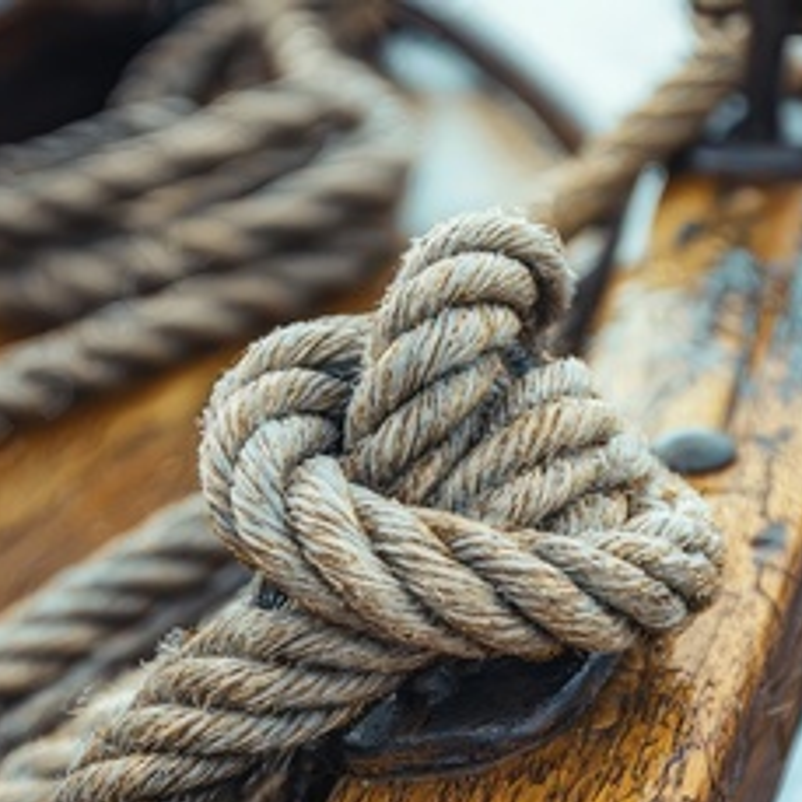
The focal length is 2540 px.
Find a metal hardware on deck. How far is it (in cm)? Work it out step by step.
Pixel: (471, 716)
Edge pixels: (341, 754), (618, 663)
Apparent size = √((618 - 341)² + (754 - 663)²) = 292 px
Physical size ≈ 8.6 cm
Distance = focal length · physical size / apparent size = 2540 · 8.6 / 292 = 74.8 cm
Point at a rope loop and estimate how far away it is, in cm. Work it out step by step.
Pixel: (453, 467)
Edge pixels: (236, 369), (712, 586)
Apparent size = √((712 - 236)² + (586 - 369)²) = 523 px
Physical size ≈ 14.9 cm
Distance = focal length · physical size / apparent size = 2540 · 14.9 / 523 = 72.4 cm
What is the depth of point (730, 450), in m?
0.887
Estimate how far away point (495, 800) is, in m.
0.737
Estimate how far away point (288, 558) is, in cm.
70.7
